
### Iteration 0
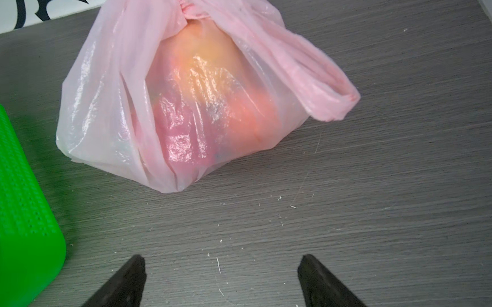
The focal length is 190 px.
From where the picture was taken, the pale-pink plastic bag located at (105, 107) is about 14.5 cm away.
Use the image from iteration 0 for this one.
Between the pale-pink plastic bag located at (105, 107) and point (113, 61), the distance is 3.5 cm.

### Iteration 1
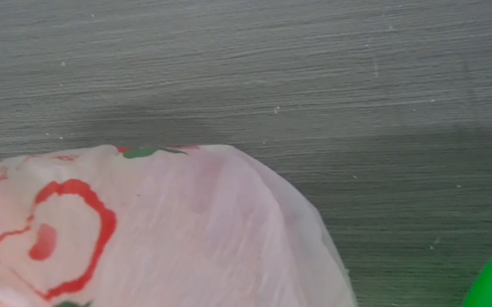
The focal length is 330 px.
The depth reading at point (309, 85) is 27.8 cm.
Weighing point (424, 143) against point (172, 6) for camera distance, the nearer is point (424, 143).
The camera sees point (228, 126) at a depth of 27.0 cm.
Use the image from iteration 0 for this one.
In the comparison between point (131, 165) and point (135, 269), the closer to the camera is point (135, 269).

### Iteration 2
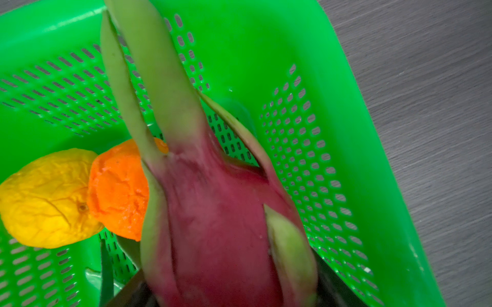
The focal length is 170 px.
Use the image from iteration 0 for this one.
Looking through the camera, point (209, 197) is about 24.4 cm away.
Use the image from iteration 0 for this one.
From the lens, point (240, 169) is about 24.9 cm away.
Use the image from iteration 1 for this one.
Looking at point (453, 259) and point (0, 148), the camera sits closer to point (453, 259).
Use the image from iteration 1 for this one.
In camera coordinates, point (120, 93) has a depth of 28.9 cm.
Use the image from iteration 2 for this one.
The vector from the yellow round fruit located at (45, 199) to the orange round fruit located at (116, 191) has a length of 5.1 cm.
